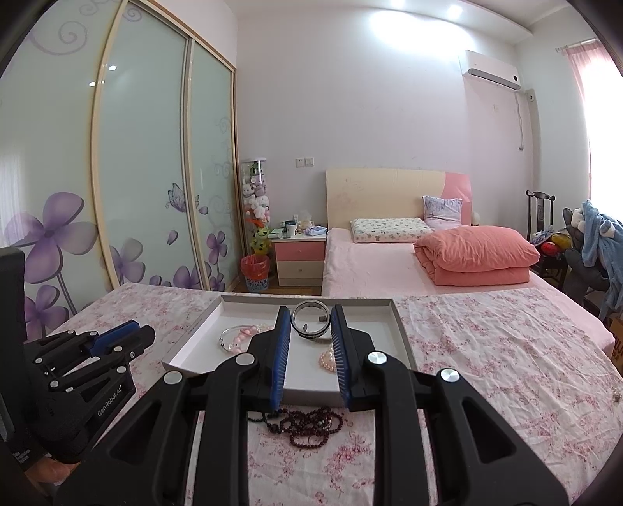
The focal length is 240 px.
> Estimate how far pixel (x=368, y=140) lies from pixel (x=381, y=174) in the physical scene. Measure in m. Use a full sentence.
The straight-line distance between pixel (x=381, y=174) and pixel (x=368, y=140) is 0.35m.
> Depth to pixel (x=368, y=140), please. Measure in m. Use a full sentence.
Pixel (x=368, y=140) has a depth from the camera of 2.06m.
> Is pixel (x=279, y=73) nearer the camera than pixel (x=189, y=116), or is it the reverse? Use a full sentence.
For pixel (x=279, y=73) versus pixel (x=189, y=116), closer to the camera is pixel (x=189, y=116).
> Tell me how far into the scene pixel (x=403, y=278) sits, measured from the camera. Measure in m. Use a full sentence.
The distance between the lens and pixel (x=403, y=278) is 1.23m.
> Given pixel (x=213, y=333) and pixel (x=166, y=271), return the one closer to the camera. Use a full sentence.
From the camera's viewpoint, the closer of pixel (x=213, y=333) and pixel (x=166, y=271) is pixel (x=213, y=333).
